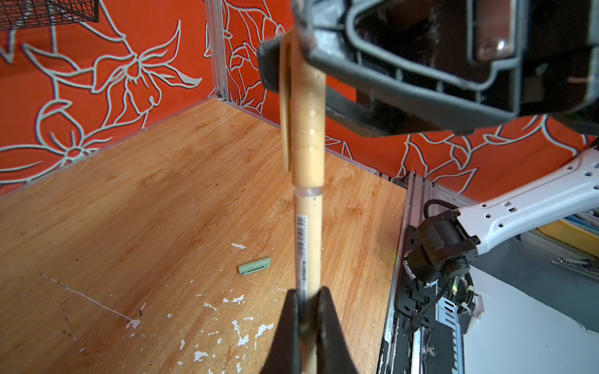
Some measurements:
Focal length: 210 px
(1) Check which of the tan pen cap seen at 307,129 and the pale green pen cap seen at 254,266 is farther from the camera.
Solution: pale green pen cap
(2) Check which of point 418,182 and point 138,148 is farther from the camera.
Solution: point 418,182
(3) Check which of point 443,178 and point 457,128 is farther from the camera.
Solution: point 443,178
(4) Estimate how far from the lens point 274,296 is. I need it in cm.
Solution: 36.2
